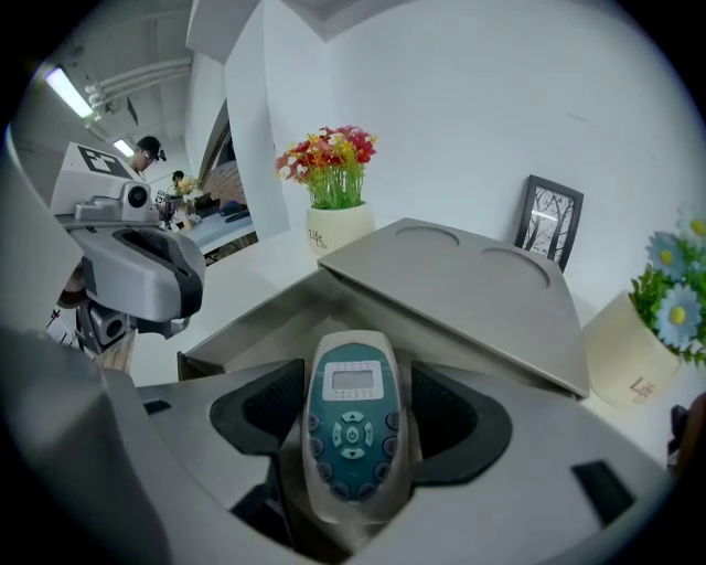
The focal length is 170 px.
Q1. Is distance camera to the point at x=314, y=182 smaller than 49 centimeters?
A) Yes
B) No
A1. A

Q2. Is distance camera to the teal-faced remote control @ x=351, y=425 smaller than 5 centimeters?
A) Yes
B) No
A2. B

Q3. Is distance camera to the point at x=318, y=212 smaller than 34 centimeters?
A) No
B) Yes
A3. B

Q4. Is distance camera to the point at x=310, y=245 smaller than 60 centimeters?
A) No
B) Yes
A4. B

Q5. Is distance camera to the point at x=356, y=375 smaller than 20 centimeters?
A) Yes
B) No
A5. A

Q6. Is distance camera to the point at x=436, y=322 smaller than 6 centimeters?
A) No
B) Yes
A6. A

